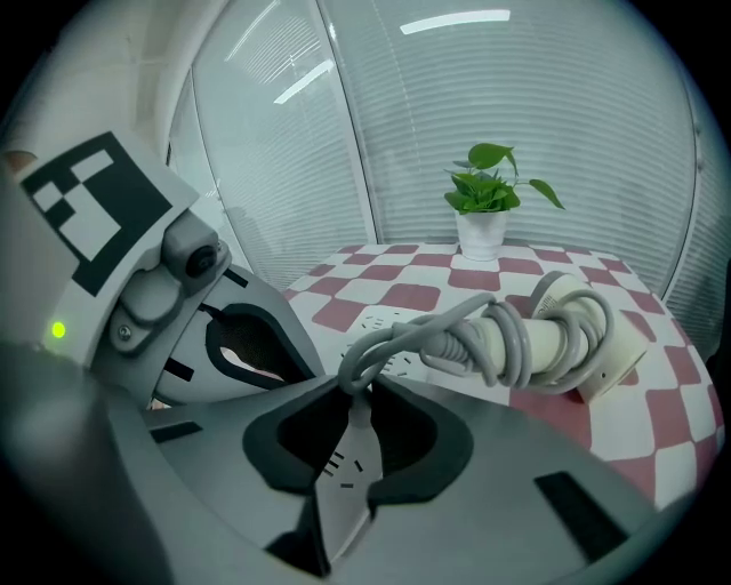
Relative to the camera, the point at (454, 385) sits at a depth of 5.2 inches.
As for the point at (380, 194) and the point at (499, 263), the farther away is the point at (380, 194).
The range from the camera to the point at (234, 248) is 44.7 inches.
The distance of the point at (454, 385) from the point at (336, 335) is about 5.9 inches.
